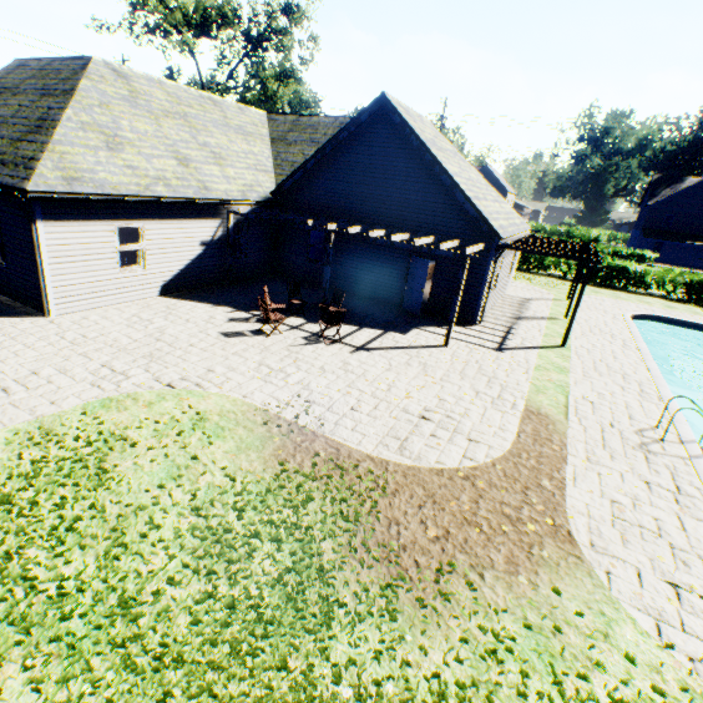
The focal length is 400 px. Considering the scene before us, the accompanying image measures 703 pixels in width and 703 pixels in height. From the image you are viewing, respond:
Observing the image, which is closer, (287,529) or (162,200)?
(287,529)

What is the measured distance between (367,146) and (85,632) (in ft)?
53.5

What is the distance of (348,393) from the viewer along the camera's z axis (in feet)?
30.9

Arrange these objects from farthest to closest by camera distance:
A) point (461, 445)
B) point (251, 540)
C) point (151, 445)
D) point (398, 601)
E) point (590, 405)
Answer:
point (590, 405)
point (461, 445)
point (151, 445)
point (251, 540)
point (398, 601)

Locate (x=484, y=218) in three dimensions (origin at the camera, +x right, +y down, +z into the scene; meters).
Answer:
(4.66, -4.69, 13.96)

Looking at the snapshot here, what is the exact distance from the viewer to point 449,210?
48.9 ft

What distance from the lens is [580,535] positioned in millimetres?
6258

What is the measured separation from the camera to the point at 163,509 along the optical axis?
5623 millimetres

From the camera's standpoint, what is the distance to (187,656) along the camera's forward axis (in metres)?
4.02

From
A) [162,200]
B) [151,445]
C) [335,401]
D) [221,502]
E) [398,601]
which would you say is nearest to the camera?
[398,601]

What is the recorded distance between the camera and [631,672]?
4433 mm

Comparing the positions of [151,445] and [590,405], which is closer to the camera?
[151,445]

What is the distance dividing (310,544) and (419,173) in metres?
13.8

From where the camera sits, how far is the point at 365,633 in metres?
4.49

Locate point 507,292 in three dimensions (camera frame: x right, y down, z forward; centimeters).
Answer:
(885, -339, 2266)

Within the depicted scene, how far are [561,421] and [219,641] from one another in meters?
8.39

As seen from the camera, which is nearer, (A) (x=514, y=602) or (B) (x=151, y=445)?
(A) (x=514, y=602)

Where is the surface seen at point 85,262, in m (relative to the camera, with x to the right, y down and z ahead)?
(-7.90, -2.66, 11.63)

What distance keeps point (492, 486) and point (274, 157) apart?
62.4 ft

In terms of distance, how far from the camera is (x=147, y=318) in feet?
39.8

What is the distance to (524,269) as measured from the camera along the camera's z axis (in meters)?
31.7

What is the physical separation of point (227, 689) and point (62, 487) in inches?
148

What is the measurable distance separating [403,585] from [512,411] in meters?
5.74
